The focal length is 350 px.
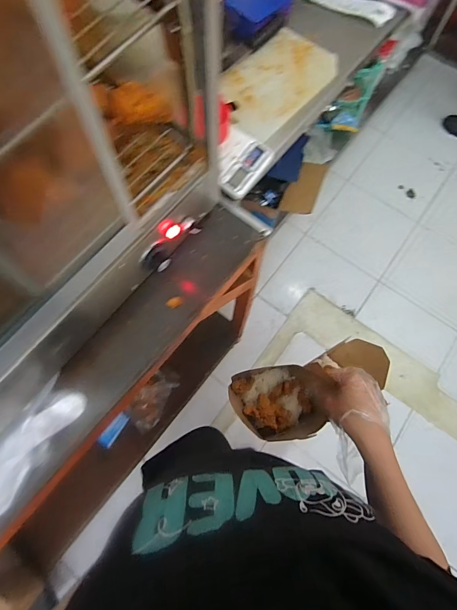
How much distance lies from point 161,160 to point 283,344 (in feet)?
3.512

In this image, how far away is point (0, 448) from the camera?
55.8 cm

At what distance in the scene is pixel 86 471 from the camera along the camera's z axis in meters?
1.218

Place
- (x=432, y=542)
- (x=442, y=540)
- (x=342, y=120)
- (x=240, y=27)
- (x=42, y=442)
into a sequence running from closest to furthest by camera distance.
(x=432, y=542)
(x=42, y=442)
(x=240, y=27)
(x=442, y=540)
(x=342, y=120)

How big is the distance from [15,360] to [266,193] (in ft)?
3.836

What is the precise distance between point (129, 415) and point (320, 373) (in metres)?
0.908

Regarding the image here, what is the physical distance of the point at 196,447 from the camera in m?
0.916

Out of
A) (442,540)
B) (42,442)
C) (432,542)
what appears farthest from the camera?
(442,540)

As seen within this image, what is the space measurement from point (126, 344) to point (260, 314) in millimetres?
1023

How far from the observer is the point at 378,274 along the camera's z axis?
164.0cm

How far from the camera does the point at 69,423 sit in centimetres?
57.1

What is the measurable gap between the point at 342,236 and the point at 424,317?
1.744 ft

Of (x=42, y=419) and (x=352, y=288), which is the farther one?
(x=352, y=288)

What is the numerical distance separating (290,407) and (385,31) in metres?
1.050

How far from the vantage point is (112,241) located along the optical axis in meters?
0.500

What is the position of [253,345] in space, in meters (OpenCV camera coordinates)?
(0.106, 0.175, 1.512)

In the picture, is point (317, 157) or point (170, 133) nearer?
point (170, 133)

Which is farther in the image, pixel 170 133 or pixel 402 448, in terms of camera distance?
pixel 402 448

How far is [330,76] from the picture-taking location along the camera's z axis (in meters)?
0.852

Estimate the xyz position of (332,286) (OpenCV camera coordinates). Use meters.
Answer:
(0.516, -0.093, 1.733)

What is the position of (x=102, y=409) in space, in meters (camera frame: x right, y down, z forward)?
(-0.212, 0.175, 0.589)

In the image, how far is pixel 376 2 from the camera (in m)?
0.988

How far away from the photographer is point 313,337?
1.578 meters
